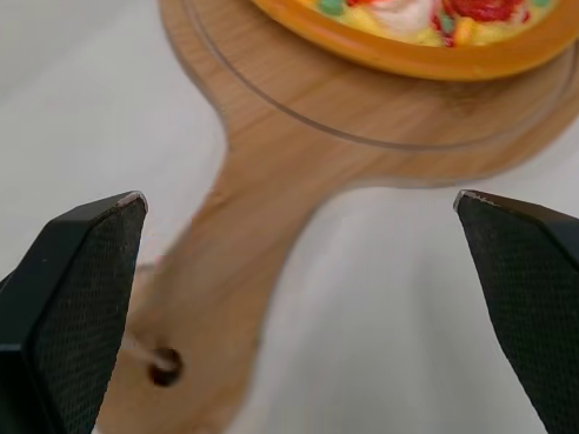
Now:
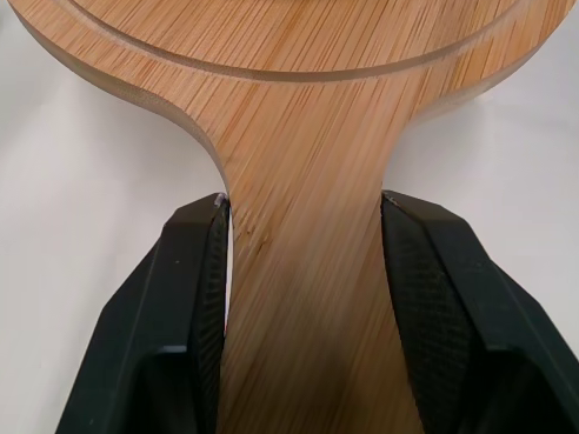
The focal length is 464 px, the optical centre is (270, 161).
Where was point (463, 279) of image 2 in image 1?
on the gripper
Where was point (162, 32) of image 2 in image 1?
moved
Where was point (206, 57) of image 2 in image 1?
moved
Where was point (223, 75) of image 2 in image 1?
moved
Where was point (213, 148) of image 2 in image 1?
moved
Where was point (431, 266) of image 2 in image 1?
on the gripper
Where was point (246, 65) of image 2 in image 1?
moved
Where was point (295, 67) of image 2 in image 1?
moved
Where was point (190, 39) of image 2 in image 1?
moved
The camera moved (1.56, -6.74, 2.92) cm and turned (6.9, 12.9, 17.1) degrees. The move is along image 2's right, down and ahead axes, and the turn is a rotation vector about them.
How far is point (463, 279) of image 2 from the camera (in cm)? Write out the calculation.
Same point in image 1: it moves with the camera, so can't triangulate
Depth ≈ 6.5 cm
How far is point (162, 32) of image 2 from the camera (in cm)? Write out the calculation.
Same point in image 1: it moved, so can't triangulate
Depth ≈ 11.6 cm
